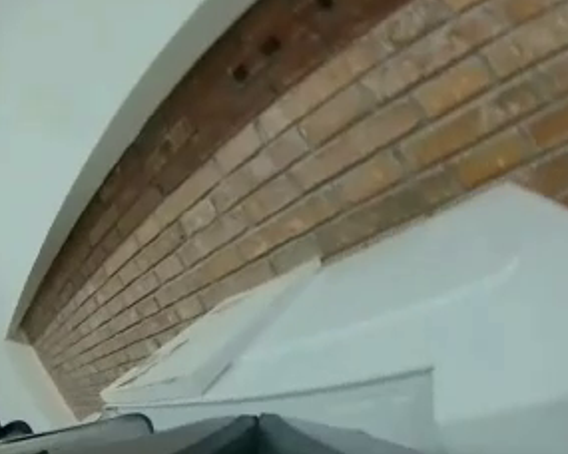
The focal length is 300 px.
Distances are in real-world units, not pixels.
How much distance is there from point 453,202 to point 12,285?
1.706 m

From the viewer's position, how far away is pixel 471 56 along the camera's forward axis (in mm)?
389

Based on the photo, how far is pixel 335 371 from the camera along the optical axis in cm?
13.4

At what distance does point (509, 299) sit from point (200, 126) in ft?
2.036

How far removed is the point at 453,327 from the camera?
11.4 cm

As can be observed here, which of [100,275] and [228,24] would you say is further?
[100,275]

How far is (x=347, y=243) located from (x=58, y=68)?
760 mm

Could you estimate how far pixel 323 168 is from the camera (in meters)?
0.525

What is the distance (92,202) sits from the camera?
2.790ft

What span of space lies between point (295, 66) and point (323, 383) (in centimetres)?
51.3

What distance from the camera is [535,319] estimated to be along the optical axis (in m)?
0.088

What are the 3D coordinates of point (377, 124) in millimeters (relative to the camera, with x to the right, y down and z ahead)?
(149, -166, 471)

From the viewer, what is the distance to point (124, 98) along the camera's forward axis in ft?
1.650

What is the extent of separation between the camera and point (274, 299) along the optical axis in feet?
0.979

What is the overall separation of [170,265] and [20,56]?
0.769 m

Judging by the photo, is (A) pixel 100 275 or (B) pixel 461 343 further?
(A) pixel 100 275

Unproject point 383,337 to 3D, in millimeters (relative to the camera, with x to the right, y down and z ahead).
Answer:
(51, 55, 141)

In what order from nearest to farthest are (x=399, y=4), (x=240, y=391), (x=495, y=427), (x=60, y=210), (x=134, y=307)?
(x=495, y=427) → (x=240, y=391) → (x=399, y=4) → (x=60, y=210) → (x=134, y=307)

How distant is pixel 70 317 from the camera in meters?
1.183

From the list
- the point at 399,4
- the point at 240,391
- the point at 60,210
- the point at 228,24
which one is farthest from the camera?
the point at 60,210

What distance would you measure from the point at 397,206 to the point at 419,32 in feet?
0.897

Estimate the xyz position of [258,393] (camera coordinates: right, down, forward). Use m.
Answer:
(-0.014, 0.092, 0.150)
